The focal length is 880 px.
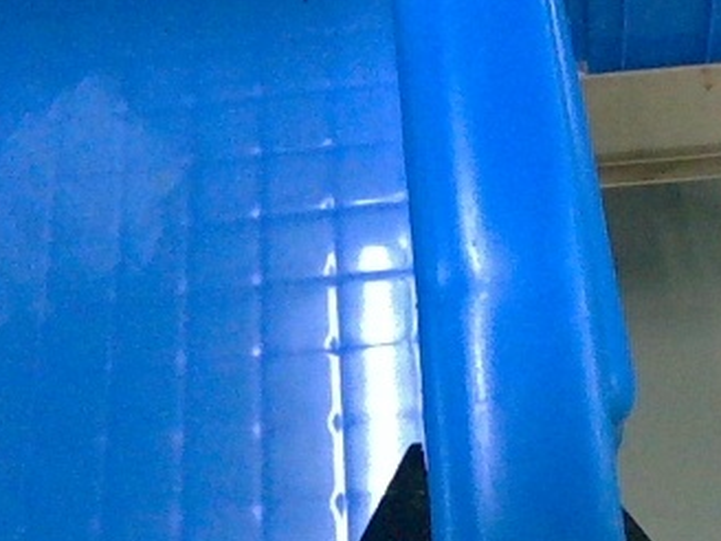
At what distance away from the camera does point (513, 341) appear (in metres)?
0.08

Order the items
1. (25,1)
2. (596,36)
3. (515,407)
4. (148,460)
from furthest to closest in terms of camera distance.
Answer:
(596,36) → (25,1) → (148,460) → (515,407)

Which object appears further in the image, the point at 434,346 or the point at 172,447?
the point at 172,447

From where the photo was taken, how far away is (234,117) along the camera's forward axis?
276 mm

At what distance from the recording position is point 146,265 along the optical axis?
0.26 meters

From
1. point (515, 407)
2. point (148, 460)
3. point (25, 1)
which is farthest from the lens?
point (25, 1)

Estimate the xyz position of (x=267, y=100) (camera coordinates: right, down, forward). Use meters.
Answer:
(-0.029, -0.053, 0.277)

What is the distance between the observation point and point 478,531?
7.1 centimetres

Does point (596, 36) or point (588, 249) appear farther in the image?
point (596, 36)

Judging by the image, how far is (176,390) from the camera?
0.25 meters

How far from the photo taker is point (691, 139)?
73.0 centimetres

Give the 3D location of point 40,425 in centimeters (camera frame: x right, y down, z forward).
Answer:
(-8.7, 4.2, 24.6)

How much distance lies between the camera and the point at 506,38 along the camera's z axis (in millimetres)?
90

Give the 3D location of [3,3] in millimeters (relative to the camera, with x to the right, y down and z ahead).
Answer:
(-118, -88, 297)

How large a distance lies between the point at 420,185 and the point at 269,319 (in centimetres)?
17.2

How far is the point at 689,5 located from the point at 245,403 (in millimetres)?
584

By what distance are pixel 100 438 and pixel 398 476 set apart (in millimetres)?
176

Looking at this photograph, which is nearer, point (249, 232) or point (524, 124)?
point (524, 124)

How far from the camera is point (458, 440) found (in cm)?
7.5

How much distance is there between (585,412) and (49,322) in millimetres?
213

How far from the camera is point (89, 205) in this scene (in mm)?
270
